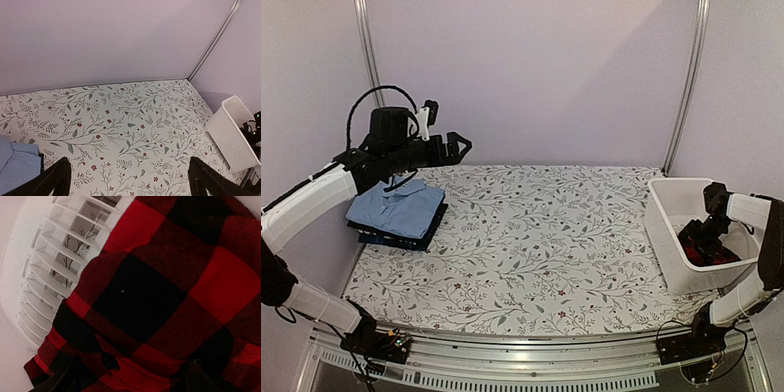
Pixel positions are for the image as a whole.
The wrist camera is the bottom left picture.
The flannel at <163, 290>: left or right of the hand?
right
